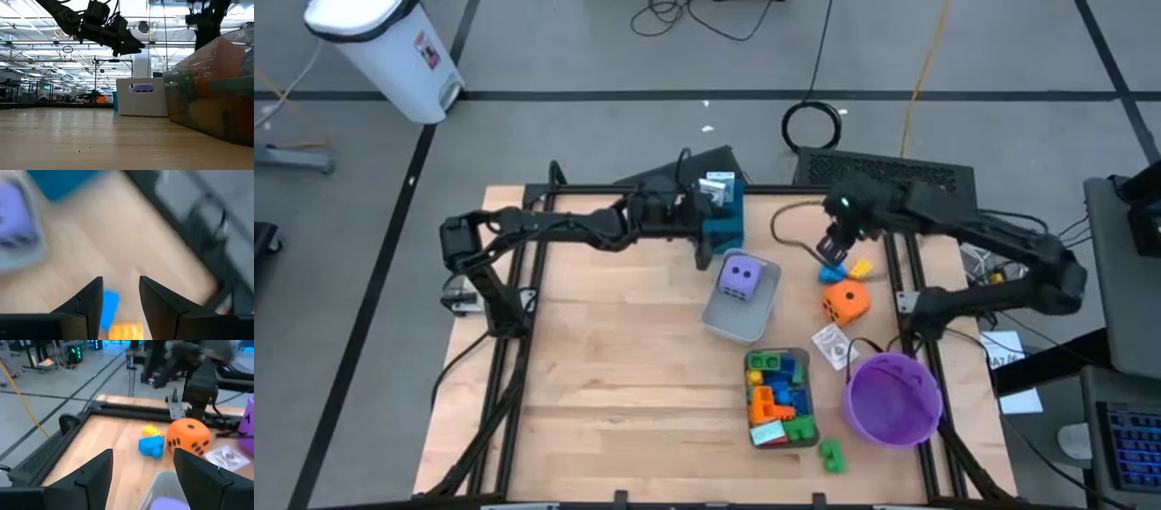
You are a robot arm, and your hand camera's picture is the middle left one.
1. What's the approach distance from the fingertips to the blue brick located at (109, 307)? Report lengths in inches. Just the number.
4.8
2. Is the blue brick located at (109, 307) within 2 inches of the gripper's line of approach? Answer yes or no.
no
